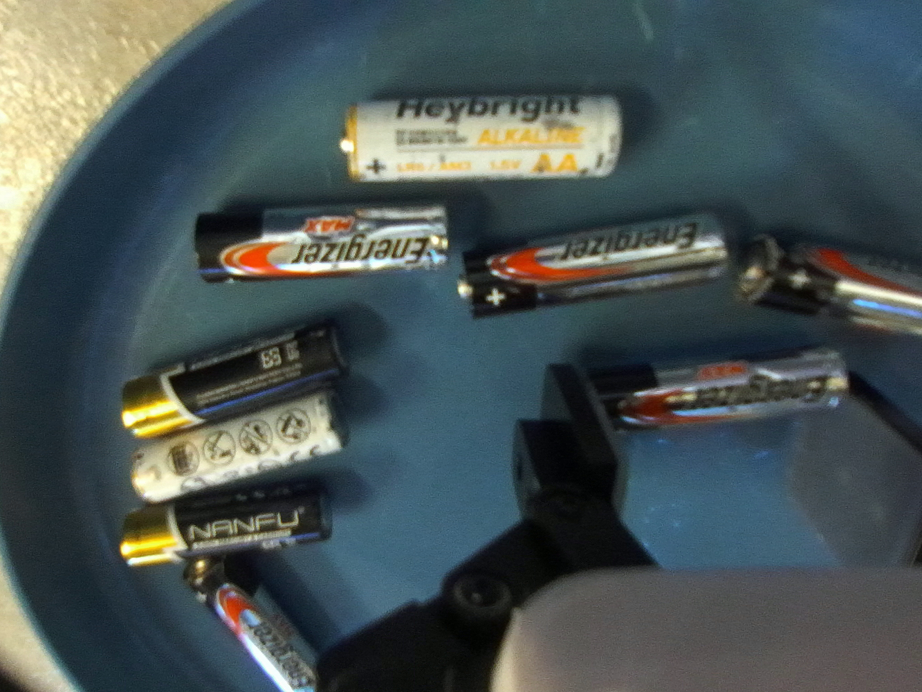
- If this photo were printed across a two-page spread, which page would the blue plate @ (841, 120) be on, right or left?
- Right.
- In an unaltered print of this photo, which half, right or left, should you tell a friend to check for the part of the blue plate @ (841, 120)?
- Right.
